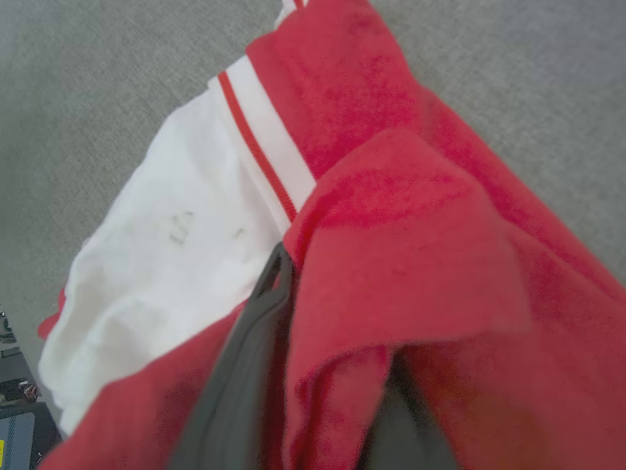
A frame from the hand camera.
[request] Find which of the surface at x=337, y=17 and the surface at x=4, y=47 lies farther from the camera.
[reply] surface at x=4, y=47
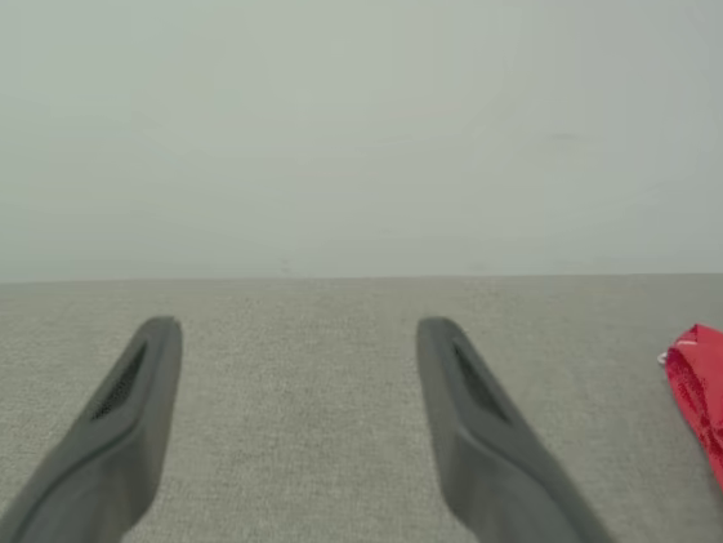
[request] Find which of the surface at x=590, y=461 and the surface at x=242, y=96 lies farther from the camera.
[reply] surface at x=242, y=96
